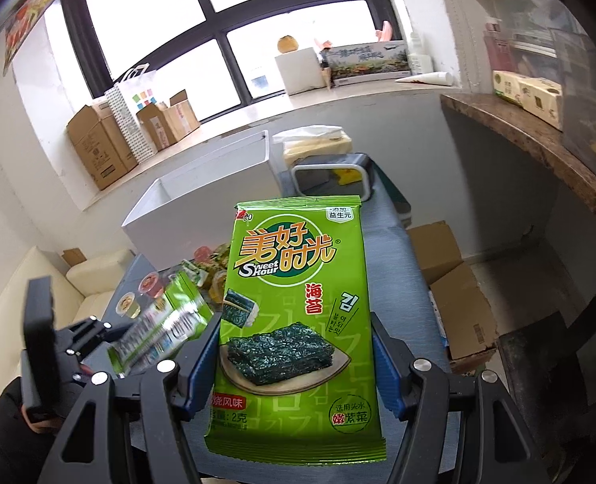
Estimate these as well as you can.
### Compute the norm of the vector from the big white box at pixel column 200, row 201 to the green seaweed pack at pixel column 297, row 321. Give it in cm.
30 cm

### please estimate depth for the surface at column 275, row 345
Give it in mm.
93 mm

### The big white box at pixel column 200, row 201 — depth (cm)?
35 cm

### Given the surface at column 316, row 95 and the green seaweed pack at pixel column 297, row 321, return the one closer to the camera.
the green seaweed pack at pixel column 297, row 321

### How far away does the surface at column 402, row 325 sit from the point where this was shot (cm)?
22 cm

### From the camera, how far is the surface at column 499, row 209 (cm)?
69 cm

